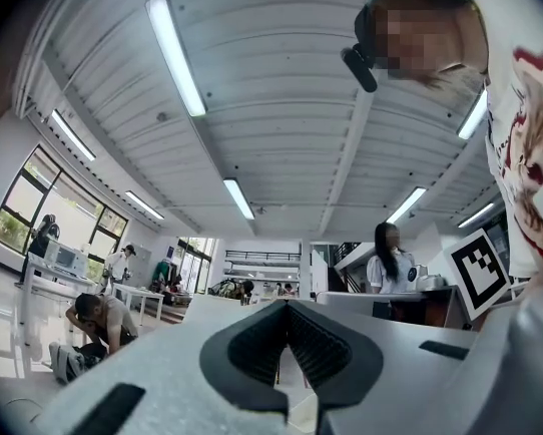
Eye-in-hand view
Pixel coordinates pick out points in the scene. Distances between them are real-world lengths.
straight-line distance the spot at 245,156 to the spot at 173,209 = 9 feet.
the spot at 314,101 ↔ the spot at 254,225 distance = 11 feet.
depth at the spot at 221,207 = 12 feet.
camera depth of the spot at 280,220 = 13 feet.
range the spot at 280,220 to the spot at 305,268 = 5 feet.
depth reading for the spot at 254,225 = 14 feet.
